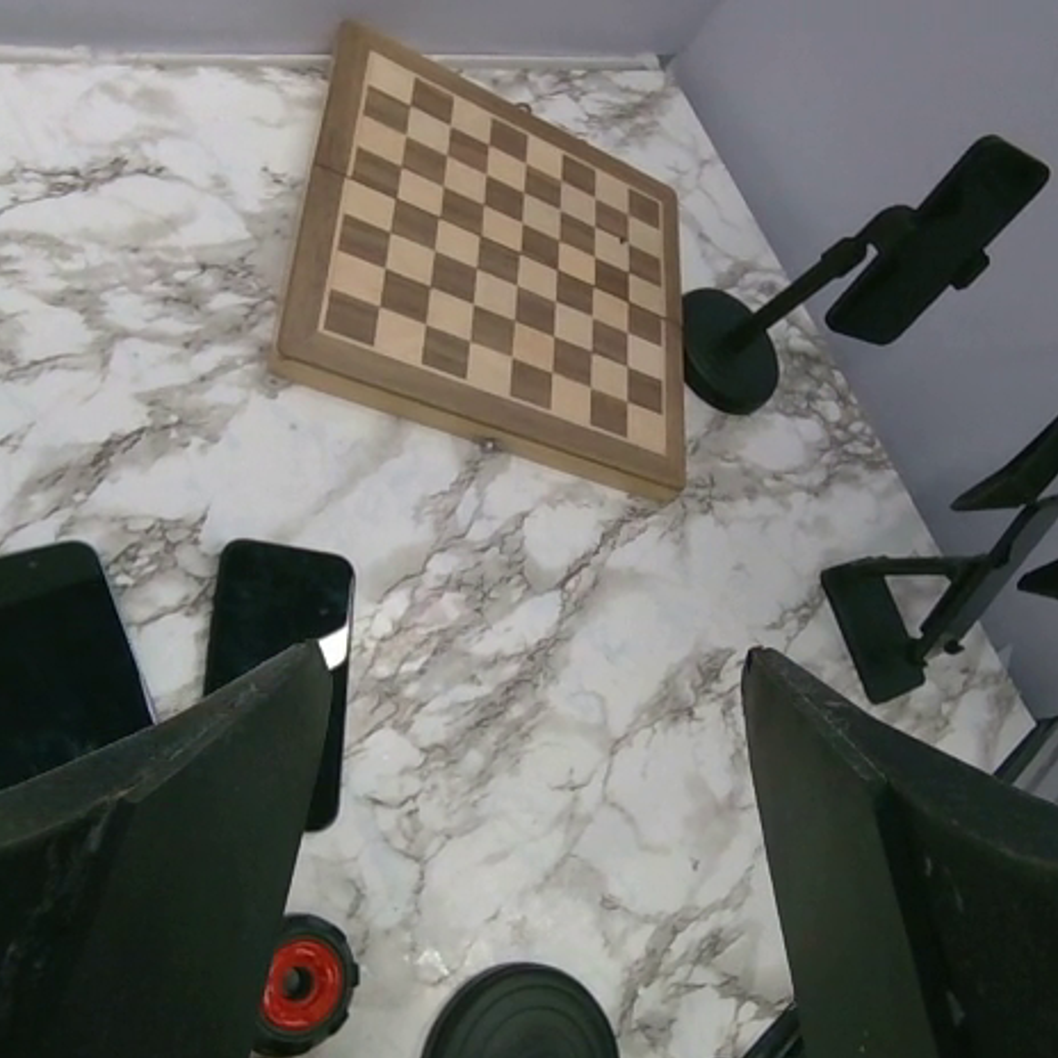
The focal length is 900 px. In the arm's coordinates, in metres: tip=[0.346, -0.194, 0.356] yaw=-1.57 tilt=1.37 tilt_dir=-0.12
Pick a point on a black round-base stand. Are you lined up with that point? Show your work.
Black round-base stand: pixel (523, 1031)
Where the gripper would land, going straight down: (170, 875)
Error right in the image ≈ 0.179 m
Error up in the image ≈ -0.065 m
Image right, in the arm's axes = (cos(yaw), sin(yaw)) = (cos(-1.57), sin(-1.57)) = (0.001, -1.000)
Image up, in the arm's axes = (-sin(yaw), cos(yaw)) = (1.000, 0.001)
Move = error right · image right + error up · image up = 0.179 · (0.001, -1.000) + (-0.065) · (1.000, 0.001) = (-0.065, -0.179) m
New position = tip + move = (0.346, -0.194) + (-0.065, -0.179) = (0.281, -0.373) m
Length of the move = √((-0.065)² + (-0.179)²) = 0.190 m
Lined up (within 0.02 m)? 0.190 ≥ 0.02, so no
